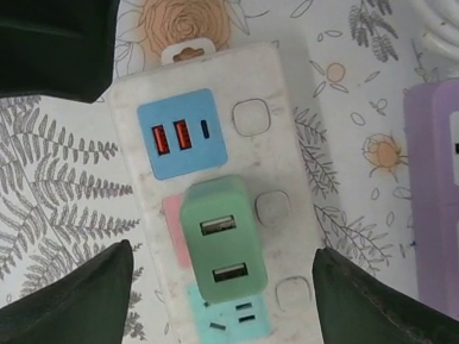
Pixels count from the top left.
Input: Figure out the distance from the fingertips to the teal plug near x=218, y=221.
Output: About 0.8 in
